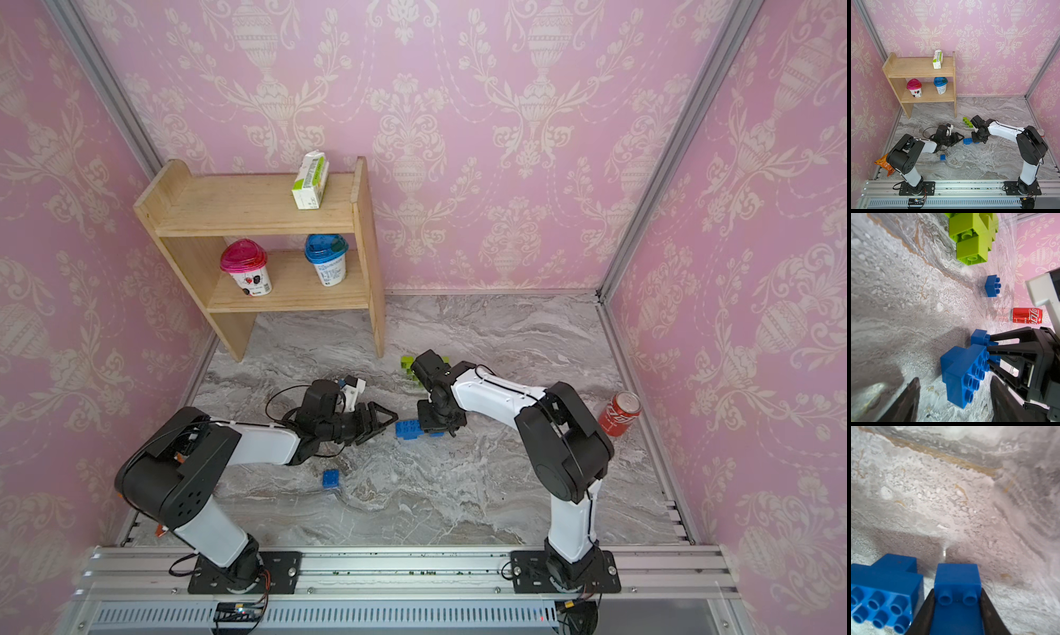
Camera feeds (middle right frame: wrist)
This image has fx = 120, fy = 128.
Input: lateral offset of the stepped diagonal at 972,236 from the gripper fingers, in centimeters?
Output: 2.1 centimeters right
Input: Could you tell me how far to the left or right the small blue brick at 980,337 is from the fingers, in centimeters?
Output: 3.6 centimeters right
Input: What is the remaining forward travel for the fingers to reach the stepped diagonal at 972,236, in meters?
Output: 0.105 meters
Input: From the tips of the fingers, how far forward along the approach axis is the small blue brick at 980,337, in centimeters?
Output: 8.1 centimeters
